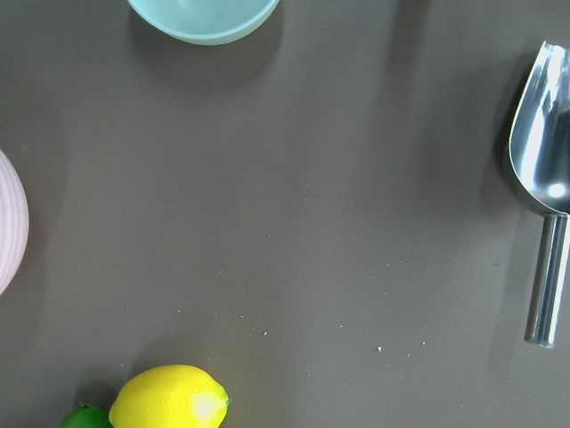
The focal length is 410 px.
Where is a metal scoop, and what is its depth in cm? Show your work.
Location: (539, 142)
Edge pixels: (539, 51), (539, 344)
Size in pixels = 344 - 51 = 293 px
Actual size ≈ 22.7 cm
Depth = focal length · actual size / size in pixels = 410 · 22.7 / 293 = 31.8 cm
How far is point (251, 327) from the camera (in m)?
0.357
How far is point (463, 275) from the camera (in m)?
0.348
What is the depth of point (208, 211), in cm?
35.9
